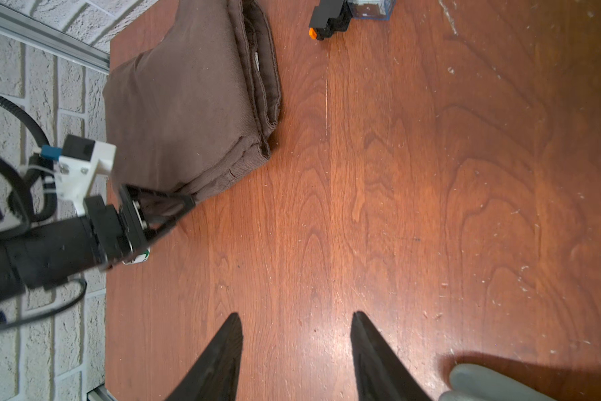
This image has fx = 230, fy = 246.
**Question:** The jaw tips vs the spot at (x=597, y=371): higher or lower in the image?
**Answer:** higher

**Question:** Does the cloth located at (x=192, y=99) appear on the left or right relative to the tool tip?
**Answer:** left

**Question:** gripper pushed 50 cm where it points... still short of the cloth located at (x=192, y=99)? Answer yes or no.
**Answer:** no

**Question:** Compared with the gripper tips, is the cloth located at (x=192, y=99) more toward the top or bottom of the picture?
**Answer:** top

